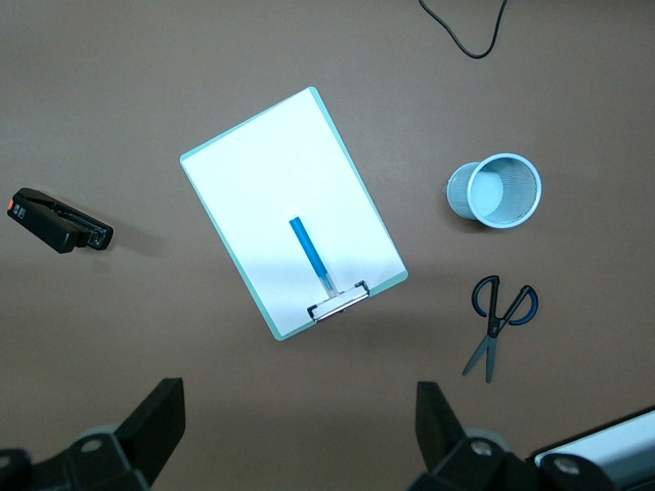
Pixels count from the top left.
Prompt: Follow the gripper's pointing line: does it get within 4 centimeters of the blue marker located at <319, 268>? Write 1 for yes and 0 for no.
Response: 1

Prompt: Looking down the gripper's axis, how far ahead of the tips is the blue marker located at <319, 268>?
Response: ~410 millimeters.

